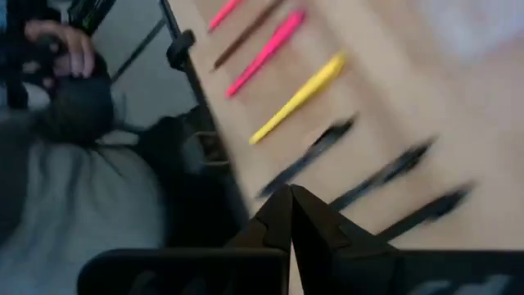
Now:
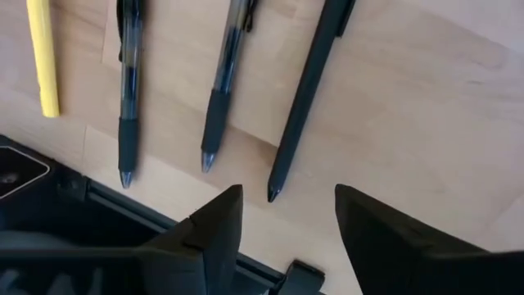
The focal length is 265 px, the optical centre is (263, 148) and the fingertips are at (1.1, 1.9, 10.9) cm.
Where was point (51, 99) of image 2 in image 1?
[260, 136]
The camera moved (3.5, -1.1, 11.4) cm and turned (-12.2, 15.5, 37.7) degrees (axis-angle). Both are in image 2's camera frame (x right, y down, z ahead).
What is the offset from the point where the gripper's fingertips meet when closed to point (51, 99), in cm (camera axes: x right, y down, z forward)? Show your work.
In image 1: (260, 136)
Lens distortion: small
Corrected for the turn = (260, 136) rotated by (12.2, -15.5, -37.7) degrees = (164, 109)
Parallax in x = 164 - 51 = 113 px
Pixels from centre = 164 - 263 = -99 px
Depth = (focal length * move right - pixels from centre * move ahead) / parallax = (265 * 3.5 - (-99) * 11.4) / 113 = (927.5 - (-1128.6)) / 113 = 2056.1 / 113 = 18.2 cm
Right of the camera = (x - centre x) * depth / focal length = (51 - 263) * 18.2 / 265 = -14.6 cm
Down from the camera = (y - centre y) * depth / focal length = (99 - 148) * 18.2 / 265 = -3.4 cm
Offset = (right, down, depth) - fingertips = (-14.6, -3.4, 18.2) - (1.1, 1.9, 10.9) = (-15.7, -5.3, 7.3) cm
If I closed now, would that point be between the fingertips? no
